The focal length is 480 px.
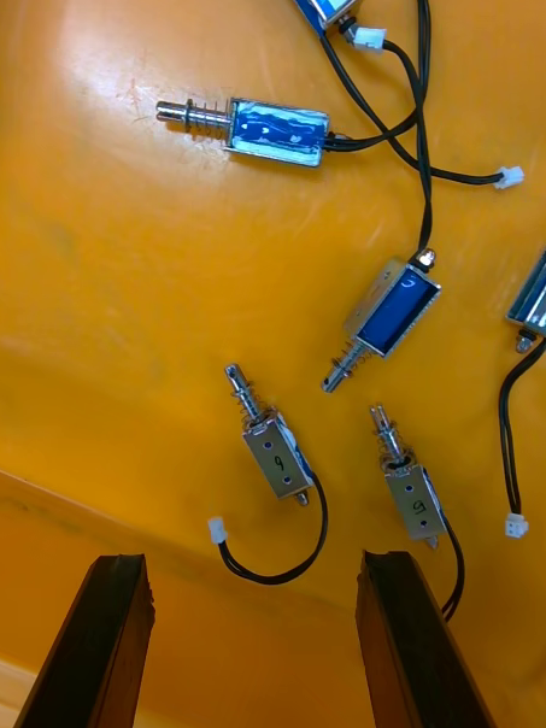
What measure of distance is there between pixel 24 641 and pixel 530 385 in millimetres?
188

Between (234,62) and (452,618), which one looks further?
(452,618)

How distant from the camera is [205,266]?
0.543 ft

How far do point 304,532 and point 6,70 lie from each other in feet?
0.653

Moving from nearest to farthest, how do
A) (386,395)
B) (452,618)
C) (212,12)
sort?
(212,12) < (386,395) < (452,618)

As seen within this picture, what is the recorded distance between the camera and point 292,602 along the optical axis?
201mm

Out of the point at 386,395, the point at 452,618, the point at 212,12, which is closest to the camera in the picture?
the point at 212,12

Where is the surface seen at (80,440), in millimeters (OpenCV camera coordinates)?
(-76, 30, 185)

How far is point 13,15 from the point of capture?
5.62 inches

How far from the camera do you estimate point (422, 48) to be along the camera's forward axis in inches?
5.64

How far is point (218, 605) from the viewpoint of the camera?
0.602ft

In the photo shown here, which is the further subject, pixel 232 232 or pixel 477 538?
pixel 477 538

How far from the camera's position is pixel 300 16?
0.143 metres

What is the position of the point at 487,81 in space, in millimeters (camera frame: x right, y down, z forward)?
(68, -90, 148)

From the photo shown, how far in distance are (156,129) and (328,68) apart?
5.9 centimetres

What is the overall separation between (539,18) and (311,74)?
71 millimetres

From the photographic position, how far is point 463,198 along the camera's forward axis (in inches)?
6.21

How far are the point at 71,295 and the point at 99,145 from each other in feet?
0.175

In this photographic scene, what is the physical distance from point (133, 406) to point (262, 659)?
0.337 ft

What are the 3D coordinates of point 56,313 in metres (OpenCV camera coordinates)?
(-0.080, -0.019, 0.171)

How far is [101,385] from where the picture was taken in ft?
0.587

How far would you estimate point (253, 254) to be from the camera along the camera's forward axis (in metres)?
0.164
